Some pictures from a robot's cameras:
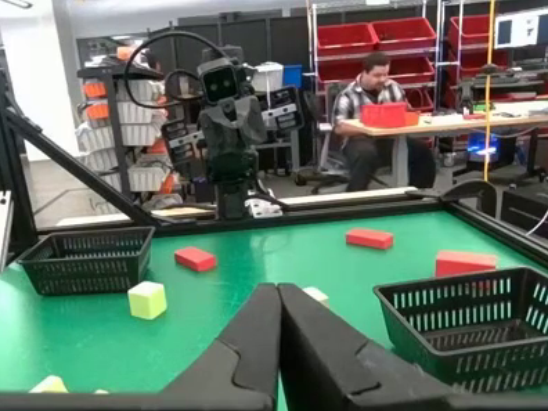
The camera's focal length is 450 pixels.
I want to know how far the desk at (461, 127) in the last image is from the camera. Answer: around 2.42 m
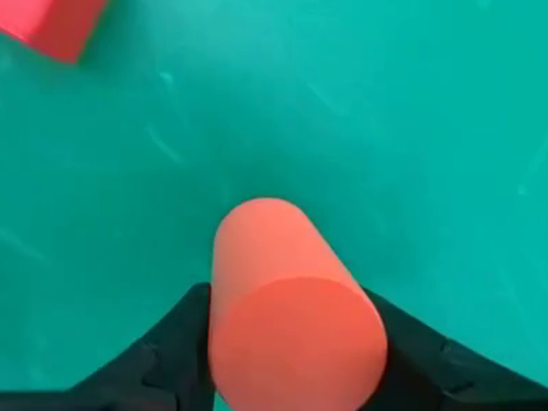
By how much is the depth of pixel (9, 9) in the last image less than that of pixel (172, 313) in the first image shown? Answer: 0.40 m
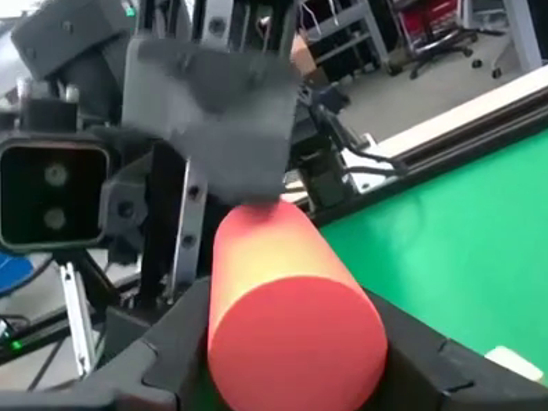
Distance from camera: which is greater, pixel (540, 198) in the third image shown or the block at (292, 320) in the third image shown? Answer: pixel (540, 198) in the third image shown
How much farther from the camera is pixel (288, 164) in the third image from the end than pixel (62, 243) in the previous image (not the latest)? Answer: 4.27 m
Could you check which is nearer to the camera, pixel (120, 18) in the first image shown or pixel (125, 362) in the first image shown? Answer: pixel (125, 362) in the first image shown
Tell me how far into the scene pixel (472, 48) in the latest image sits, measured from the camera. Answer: around 3.61 m
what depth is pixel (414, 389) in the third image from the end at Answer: around 0.06 m
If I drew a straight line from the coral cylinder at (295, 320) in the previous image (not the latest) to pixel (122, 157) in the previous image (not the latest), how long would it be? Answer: around 0.07 m
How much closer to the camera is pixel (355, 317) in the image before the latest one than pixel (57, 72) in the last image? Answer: 0.13 m
